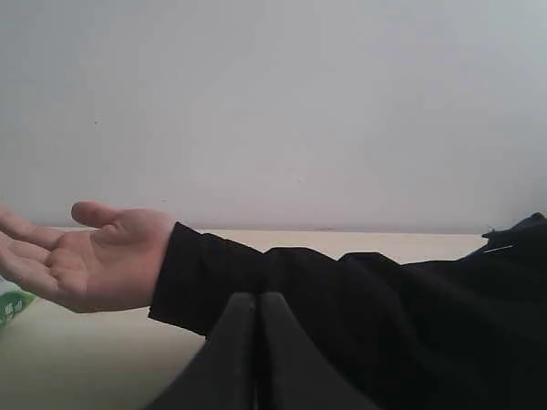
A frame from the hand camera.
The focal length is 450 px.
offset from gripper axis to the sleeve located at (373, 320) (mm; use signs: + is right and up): 81, -109
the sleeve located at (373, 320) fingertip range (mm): 206
